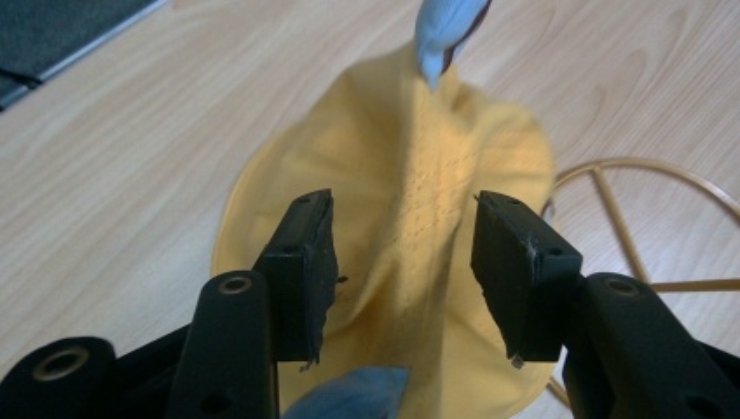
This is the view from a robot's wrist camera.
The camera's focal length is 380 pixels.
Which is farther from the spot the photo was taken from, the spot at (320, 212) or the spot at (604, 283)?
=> The spot at (320, 212)
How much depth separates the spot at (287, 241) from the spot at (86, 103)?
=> Approximately 162 millimetres
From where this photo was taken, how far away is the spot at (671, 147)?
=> Approximately 239 millimetres
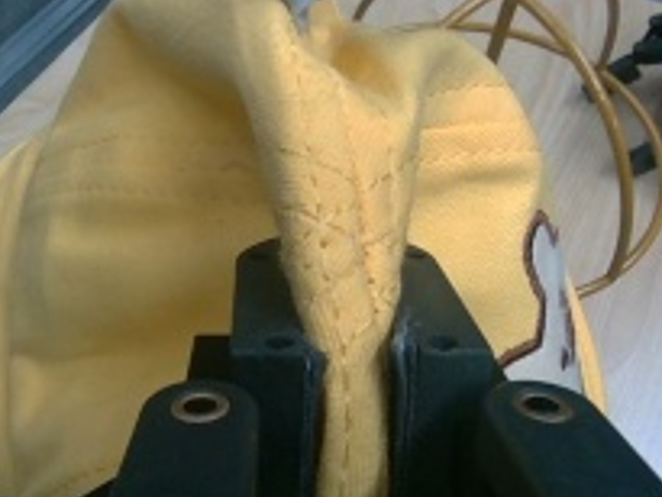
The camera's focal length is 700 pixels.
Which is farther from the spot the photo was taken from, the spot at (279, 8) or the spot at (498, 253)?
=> The spot at (498, 253)
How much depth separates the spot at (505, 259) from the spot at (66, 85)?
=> Approximately 408 millimetres
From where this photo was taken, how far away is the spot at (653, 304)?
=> Approximately 482 millimetres
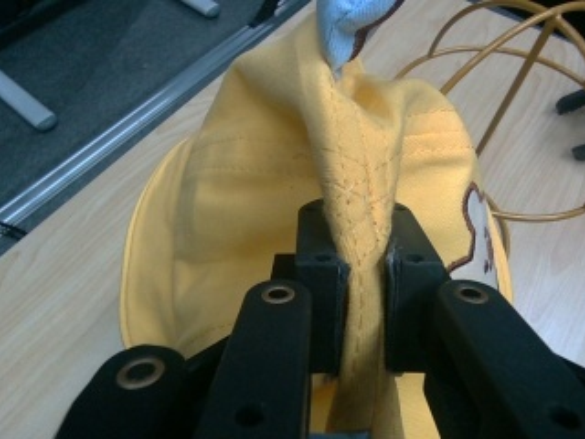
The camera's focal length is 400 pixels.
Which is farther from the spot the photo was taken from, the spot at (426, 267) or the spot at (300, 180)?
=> The spot at (300, 180)
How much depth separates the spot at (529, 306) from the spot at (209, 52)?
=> Approximately 1121 millimetres
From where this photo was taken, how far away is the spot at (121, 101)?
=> Approximately 1391 millimetres
